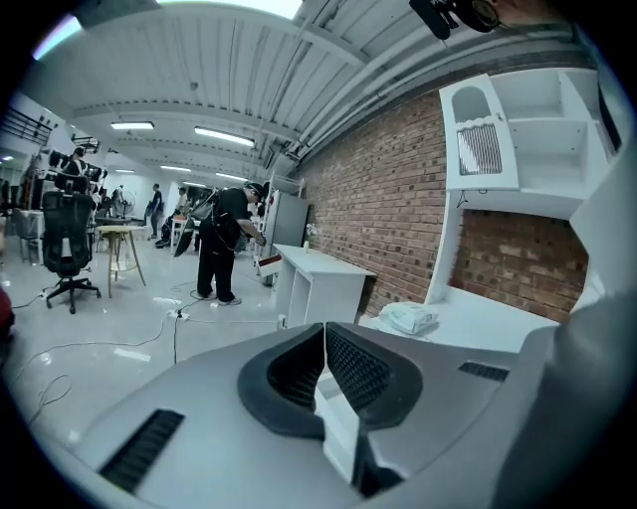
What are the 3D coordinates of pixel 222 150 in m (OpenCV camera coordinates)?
(-2.547, -2.680, 3.058)

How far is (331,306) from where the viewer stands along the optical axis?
1.00 m

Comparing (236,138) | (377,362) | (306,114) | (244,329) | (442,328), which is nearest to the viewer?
(377,362)

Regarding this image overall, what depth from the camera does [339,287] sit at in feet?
3.31

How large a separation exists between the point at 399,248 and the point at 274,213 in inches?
68.85

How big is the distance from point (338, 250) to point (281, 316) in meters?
0.90

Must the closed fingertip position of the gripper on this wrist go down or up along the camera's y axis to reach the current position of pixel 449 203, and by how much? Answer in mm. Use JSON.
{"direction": "up", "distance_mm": 263}

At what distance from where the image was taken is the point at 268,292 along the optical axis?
1.99 meters

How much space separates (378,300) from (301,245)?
1602mm

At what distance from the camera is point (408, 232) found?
3.152ft

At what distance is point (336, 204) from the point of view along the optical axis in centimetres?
177.2

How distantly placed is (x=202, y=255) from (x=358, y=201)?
5.680 ft

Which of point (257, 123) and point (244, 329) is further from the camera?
point (257, 123)

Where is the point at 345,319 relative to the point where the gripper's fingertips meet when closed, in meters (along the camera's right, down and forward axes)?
(0.189, 0.461, 0.986)

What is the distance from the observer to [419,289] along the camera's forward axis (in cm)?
84.2

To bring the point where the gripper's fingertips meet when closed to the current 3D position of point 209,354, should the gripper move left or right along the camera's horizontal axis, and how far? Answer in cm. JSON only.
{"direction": "left", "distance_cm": 6.8}

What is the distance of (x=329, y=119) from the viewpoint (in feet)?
5.19

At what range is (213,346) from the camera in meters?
0.85

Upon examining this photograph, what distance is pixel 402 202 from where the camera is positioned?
1015mm

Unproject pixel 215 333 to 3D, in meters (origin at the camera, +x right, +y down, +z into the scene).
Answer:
(-0.847, 0.652, 0.987)

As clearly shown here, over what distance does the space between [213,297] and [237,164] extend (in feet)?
12.34

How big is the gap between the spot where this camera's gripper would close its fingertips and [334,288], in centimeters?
90.2

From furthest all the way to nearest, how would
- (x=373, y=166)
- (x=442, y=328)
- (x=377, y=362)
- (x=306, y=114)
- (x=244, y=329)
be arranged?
(x=306, y=114) → (x=373, y=166) → (x=244, y=329) → (x=442, y=328) → (x=377, y=362)

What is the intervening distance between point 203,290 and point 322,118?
2.70 meters

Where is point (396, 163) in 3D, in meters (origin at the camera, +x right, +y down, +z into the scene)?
(0.636, -0.750, 1.068)

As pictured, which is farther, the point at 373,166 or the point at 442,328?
the point at 373,166

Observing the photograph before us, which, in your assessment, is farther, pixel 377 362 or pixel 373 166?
pixel 373 166
